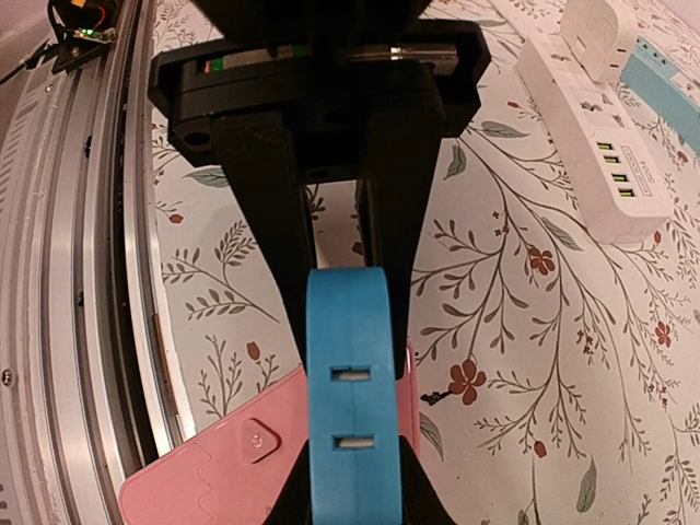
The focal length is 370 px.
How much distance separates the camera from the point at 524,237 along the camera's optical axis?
0.179 meters

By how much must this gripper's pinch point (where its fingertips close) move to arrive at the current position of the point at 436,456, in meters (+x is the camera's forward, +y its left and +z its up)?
(0.046, -0.034, -0.029)

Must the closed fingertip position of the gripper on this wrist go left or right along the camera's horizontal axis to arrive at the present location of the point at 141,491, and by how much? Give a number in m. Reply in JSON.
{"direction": "left", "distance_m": 0.080}

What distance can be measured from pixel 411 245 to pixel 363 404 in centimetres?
4.6

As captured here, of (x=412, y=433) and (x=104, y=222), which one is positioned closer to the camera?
(x=412, y=433)

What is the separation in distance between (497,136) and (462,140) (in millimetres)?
24

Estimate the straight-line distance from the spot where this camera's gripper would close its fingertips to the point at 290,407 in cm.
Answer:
3.6

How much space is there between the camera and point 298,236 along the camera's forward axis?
9.3 cm

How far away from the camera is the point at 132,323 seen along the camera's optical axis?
0.169 m

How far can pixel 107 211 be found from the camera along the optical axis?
7.79 inches

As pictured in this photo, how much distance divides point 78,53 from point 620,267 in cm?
48.1

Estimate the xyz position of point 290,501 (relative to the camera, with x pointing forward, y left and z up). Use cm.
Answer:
(6.3, 1.2, -4.8)

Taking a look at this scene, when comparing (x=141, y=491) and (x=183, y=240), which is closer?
(x=141, y=491)

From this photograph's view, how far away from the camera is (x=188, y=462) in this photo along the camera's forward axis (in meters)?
0.112

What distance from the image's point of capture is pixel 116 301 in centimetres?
17.4

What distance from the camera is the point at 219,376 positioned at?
15.5 centimetres

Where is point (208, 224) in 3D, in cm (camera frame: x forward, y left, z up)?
(18.7, 7.6, 1.9)

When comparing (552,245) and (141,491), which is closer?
(141,491)

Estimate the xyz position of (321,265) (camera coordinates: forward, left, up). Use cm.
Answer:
(17.6, 1.4, -0.2)

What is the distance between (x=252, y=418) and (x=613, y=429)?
0.164 metres

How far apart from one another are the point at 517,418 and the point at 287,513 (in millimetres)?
122

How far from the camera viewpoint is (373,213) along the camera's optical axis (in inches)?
3.75

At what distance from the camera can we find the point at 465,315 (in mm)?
164

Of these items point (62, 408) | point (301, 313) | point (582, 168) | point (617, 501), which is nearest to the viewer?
point (301, 313)

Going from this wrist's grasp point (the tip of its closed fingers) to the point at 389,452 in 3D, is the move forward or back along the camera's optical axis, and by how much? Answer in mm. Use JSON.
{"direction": "back", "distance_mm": 33}

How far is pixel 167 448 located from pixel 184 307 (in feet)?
0.226

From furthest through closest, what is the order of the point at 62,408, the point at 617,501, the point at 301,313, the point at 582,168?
1. the point at 582,168
2. the point at 62,408
3. the point at 617,501
4. the point at 301,313
